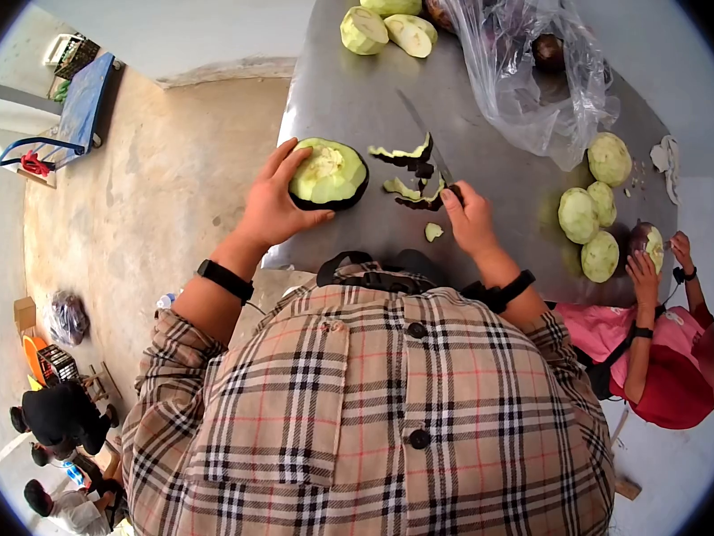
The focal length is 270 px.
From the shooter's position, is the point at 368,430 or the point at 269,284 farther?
the point at 269,284

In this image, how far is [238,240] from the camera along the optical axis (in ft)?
0.982

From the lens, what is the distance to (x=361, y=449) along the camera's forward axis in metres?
0.130

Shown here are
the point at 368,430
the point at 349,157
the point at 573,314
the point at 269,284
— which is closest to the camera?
the point at 368,430

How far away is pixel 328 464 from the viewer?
122mm

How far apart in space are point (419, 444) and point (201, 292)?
0.263m

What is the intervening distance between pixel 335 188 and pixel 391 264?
6.49 inches

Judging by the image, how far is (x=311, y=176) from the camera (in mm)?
327

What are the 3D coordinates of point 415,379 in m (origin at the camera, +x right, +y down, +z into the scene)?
(0.036, 0.068, 0.156)

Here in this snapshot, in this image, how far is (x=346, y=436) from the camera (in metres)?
0.132

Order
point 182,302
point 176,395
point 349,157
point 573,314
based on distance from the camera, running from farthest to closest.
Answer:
point 573,314, point 349,157, point 182,302, point 176,395

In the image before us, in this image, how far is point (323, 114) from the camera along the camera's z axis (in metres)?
0.401

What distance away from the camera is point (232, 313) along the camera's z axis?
1.003 feet

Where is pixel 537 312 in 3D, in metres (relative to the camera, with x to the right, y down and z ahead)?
(0.235, 0.057, 0.298)

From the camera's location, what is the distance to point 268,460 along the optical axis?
12.1 cm

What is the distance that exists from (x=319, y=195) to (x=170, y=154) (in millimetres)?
1358

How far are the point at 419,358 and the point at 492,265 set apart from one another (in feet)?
0.753

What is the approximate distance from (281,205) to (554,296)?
0.617 metres

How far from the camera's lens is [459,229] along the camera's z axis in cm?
34.7

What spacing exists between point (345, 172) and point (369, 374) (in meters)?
0.257

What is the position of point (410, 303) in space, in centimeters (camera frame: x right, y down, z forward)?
(4.1, 2.8, 20.6)

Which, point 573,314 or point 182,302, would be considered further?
point 573,314

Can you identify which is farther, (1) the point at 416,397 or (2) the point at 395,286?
(2) the point at 395,286
